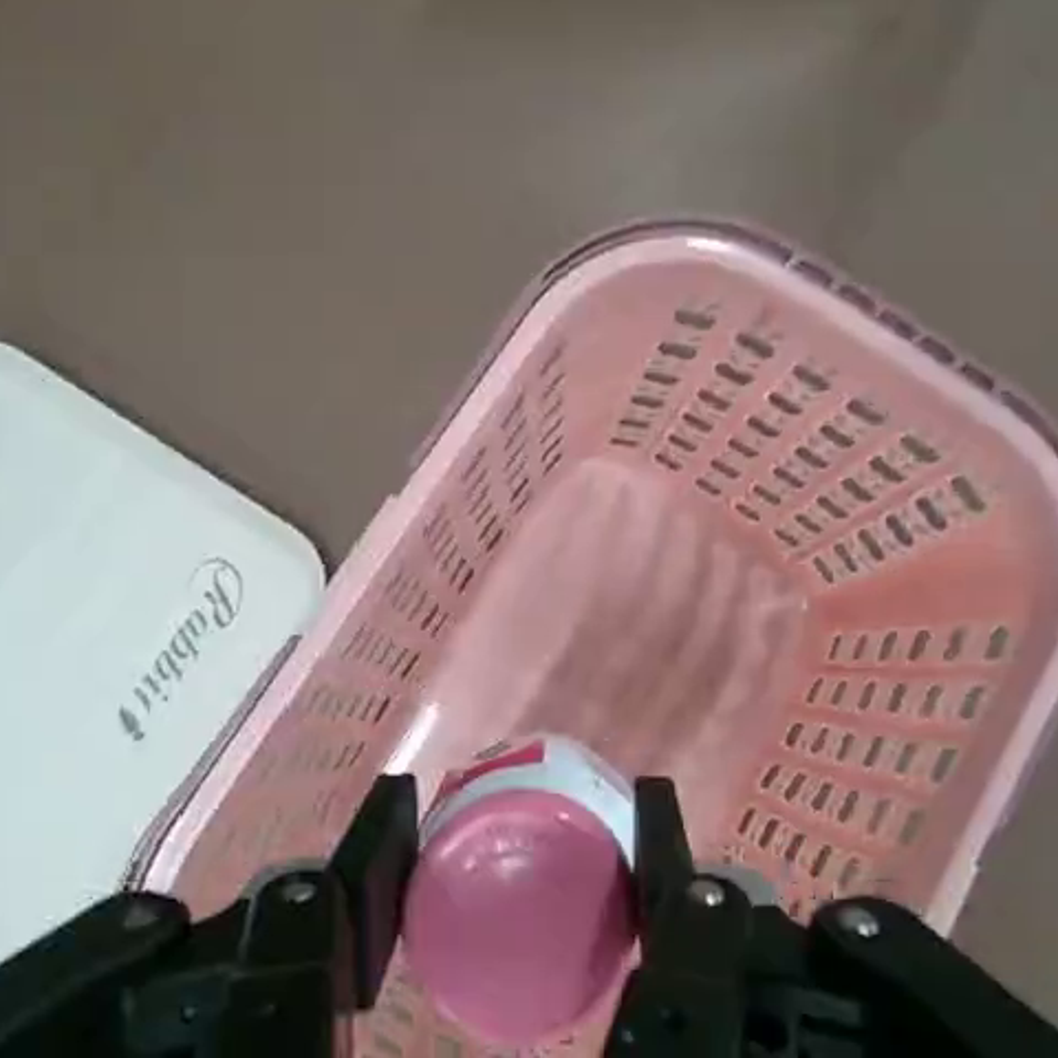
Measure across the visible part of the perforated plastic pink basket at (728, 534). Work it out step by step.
Real size ≈ 19.7 cm
Edges: (386, 505), (962, 901)
Size in pixels = √((962 - 386)² + (901 - 505)²) = 699 px
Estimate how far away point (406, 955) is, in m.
0.132
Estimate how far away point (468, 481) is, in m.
0.276
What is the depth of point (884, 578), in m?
0.355
